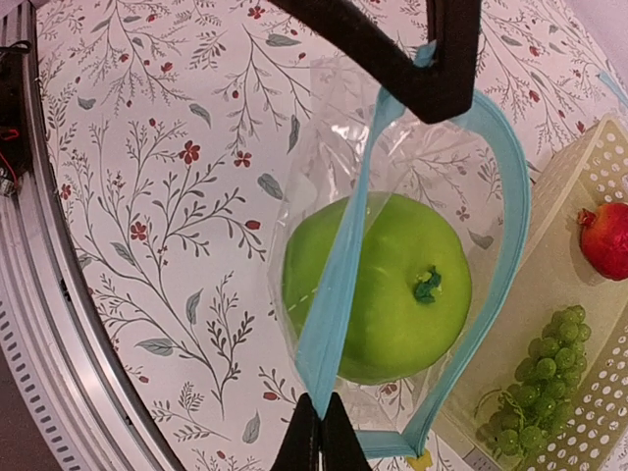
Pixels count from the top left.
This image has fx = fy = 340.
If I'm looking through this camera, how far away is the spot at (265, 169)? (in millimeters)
259

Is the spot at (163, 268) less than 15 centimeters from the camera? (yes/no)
No.

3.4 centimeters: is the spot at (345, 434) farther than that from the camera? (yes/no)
Yes.

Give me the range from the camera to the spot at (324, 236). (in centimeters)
11.5

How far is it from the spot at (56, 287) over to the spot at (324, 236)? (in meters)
0.265

